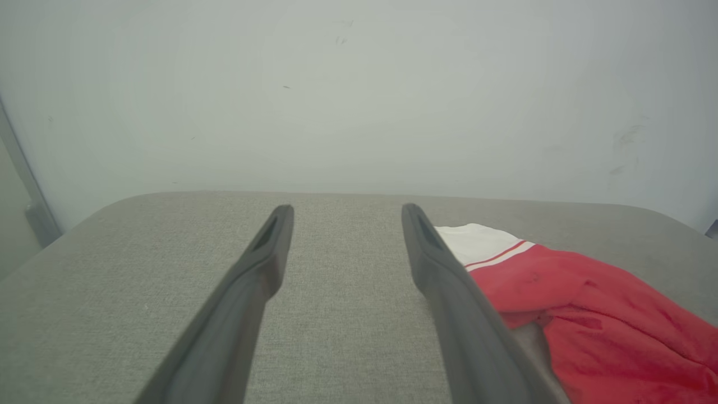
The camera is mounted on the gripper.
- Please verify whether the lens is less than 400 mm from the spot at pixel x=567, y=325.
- yes
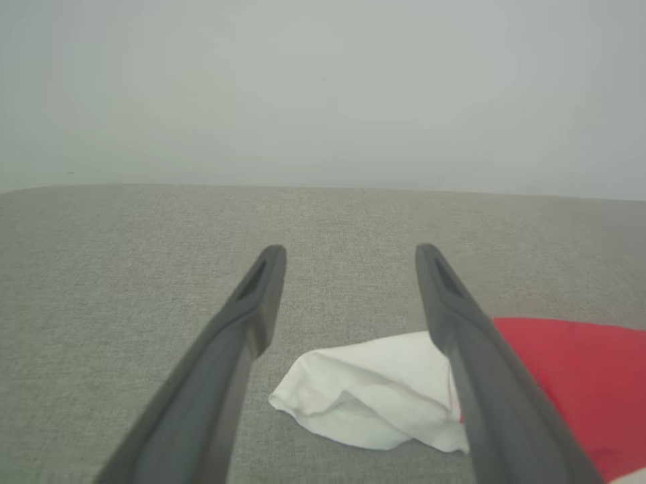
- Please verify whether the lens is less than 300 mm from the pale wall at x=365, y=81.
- no
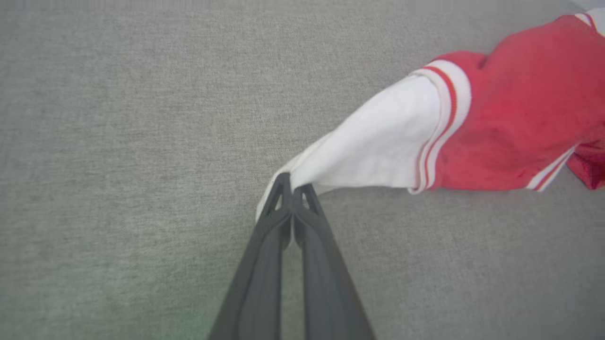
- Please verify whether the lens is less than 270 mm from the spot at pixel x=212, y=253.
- yes
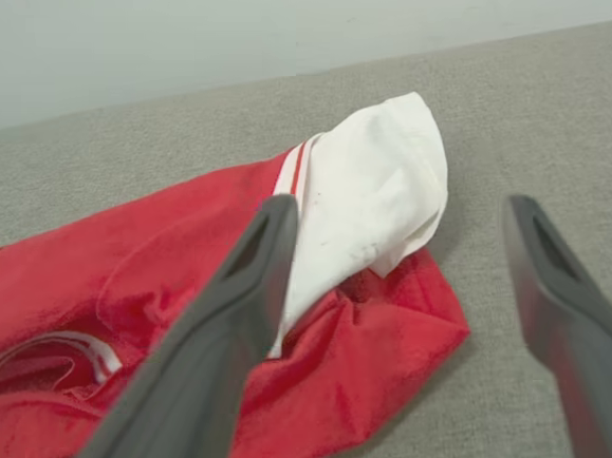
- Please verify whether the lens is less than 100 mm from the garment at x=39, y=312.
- no
